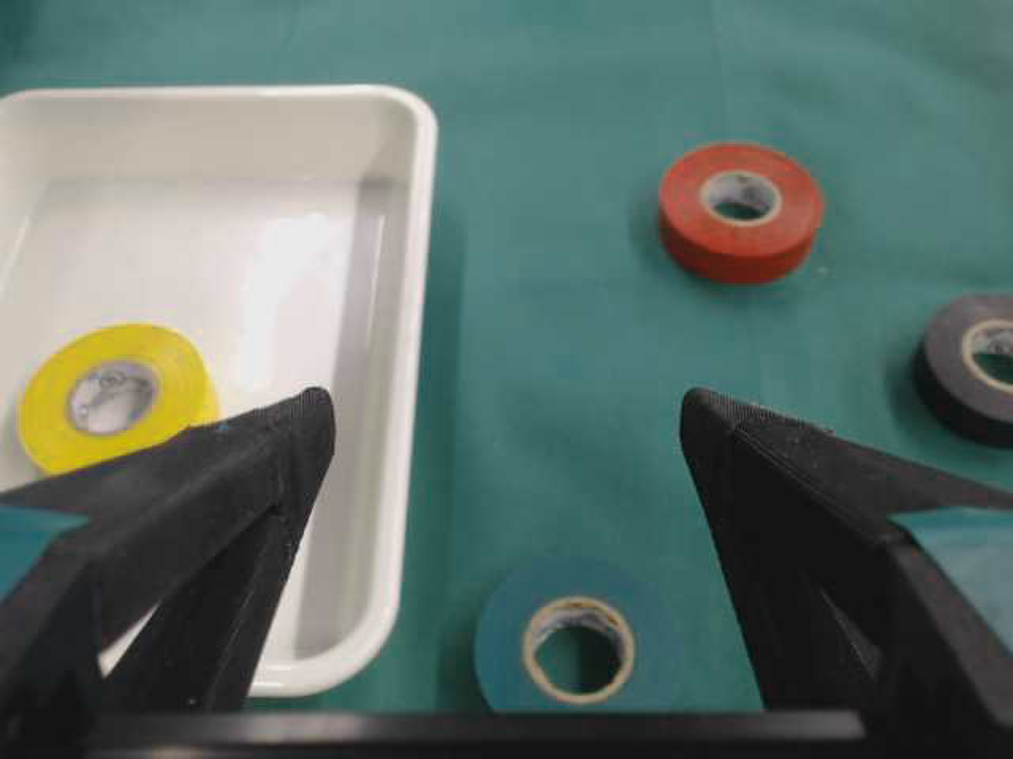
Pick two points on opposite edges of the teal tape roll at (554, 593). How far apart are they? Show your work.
Real size ≈ 6.8 cm
Opposite edges: (477, 634), (676, 634)
Size in pixels = 676 - 477 = 199 px
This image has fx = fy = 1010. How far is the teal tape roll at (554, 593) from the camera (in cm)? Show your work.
Distance = focal length · real size / size in pixels = 1010 · 6.8 / 199 = 34.5 cm
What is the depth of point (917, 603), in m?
0.087
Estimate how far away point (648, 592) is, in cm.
35.5
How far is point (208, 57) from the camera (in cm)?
57.5
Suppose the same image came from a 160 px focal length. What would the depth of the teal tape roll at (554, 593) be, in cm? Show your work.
Distance = focal length · real size / size in pixels = 160 · 6.8 / 199 = 5.5 cm
